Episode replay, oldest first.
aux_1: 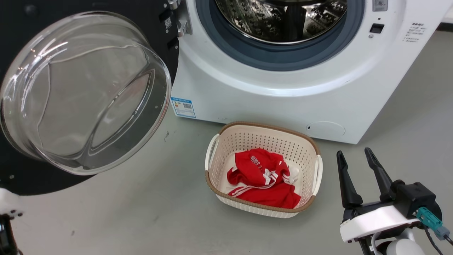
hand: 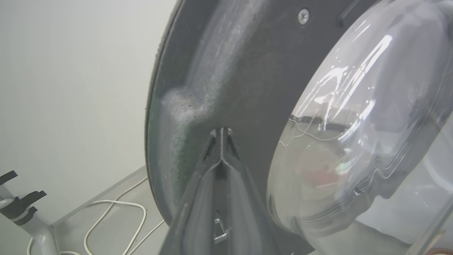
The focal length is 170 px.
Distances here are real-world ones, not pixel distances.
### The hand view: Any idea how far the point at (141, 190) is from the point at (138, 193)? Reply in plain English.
1.9cm or so.

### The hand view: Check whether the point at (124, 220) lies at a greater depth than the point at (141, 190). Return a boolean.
false

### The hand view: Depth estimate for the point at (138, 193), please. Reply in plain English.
78.3cm or so.

